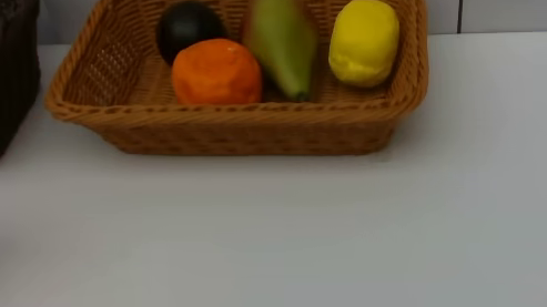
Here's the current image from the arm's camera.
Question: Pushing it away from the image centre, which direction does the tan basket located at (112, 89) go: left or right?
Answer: left

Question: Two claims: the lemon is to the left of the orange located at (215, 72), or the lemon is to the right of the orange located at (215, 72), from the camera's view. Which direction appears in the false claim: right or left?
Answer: left

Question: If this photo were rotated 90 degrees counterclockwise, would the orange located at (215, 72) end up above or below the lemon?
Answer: below

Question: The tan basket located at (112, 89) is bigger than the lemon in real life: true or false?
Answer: true

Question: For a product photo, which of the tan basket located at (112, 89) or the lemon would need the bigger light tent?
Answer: the tan basket

